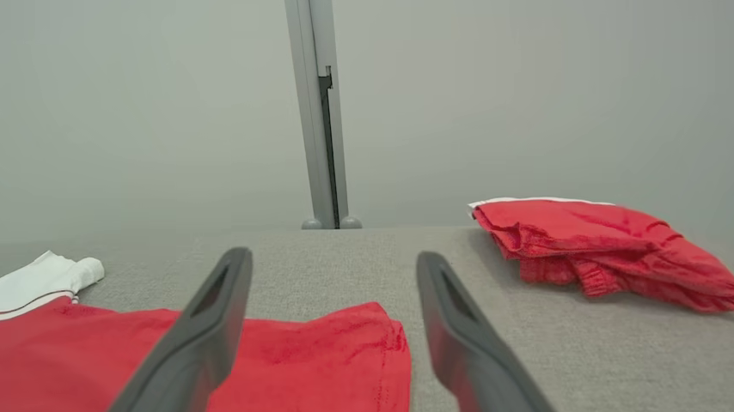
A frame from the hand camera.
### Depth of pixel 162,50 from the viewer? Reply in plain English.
The camera is 0.672 meters from pixel 162,50.

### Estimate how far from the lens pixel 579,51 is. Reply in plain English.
Estimated at 0.638 meters.

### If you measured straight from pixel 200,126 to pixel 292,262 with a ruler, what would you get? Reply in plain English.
Roughly 0.435 meters.

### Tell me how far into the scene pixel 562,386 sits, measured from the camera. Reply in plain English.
Roughly 0.241 meters from the viewpoint.

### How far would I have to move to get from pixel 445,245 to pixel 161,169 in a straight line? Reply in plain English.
About 0.575 meters.

